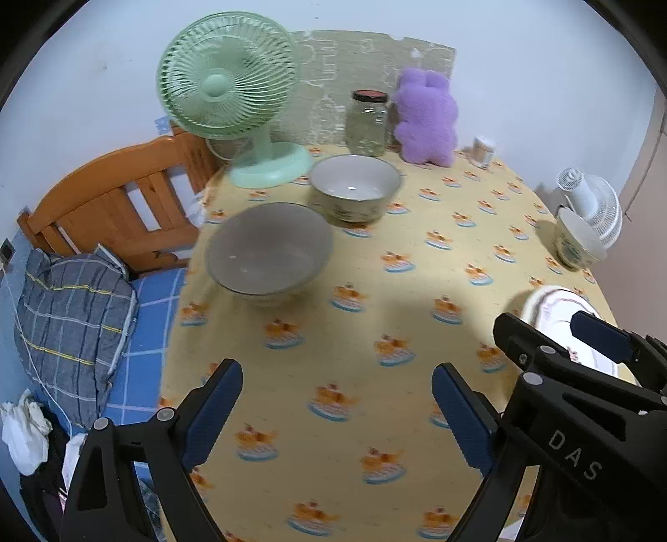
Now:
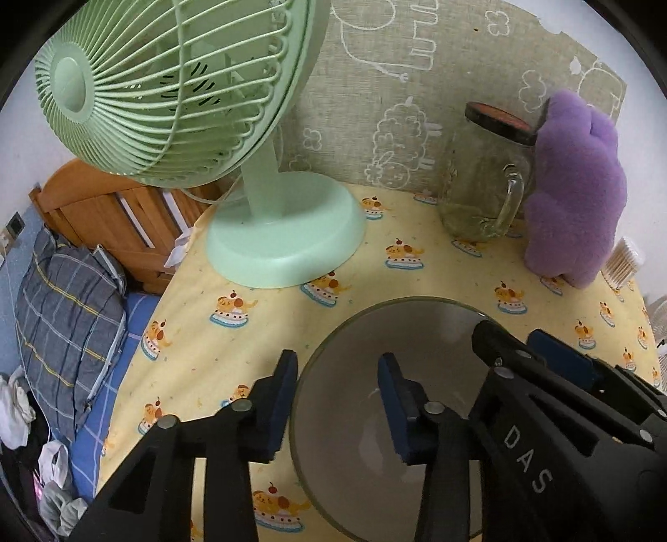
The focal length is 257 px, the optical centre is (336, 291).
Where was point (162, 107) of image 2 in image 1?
[257, 101]
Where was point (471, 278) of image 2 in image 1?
hidden
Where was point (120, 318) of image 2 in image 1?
[131, 294]
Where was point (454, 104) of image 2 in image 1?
[349, 93]
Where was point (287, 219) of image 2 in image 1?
[275, 159]
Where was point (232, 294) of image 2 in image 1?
[257, 191]
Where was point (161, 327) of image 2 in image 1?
[219, 212]
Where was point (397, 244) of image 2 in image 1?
hidden
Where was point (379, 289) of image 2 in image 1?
hidden
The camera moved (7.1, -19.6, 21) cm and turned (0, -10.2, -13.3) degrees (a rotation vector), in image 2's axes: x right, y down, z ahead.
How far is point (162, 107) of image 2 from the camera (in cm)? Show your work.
Same point in image 1: (257, 101)
Lens distortion: too large to triangulate
Depth by eye ~ 6.3 cm
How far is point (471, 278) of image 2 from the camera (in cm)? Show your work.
Same point in image 1: hidden, so can't triangulate
Depth by eye ~ 22.1 cm
